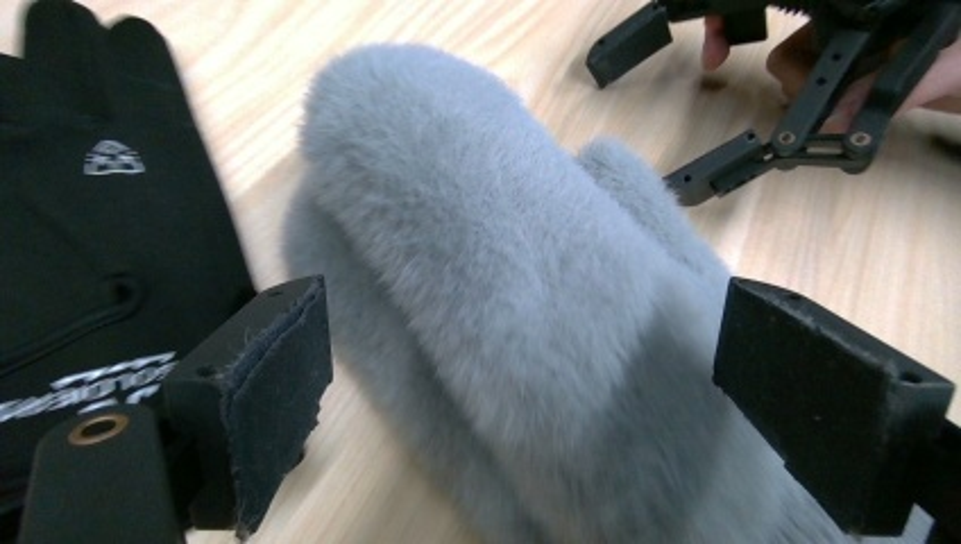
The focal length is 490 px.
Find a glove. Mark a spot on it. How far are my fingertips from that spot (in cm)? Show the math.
Where the fingertips would meet: pixel (522, 304), depth ≈ 11.4 cm
Glove: pixel (524, 277), depth ≈ 12.3 cm
Forward = object depth - fingertip depth = 12.3 - 11.4 = 0.9 cm
Right of the fingertips ≈ 0.1 cm
Down from the fingertips ≈ -0.6 cm
Total distance = √(forward² + right² + down²) = √(0.9² + 0.1² + (-0.6)²) = 1.1 cm
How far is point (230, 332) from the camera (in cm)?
7.4
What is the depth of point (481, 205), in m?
0.13
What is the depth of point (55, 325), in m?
0.13
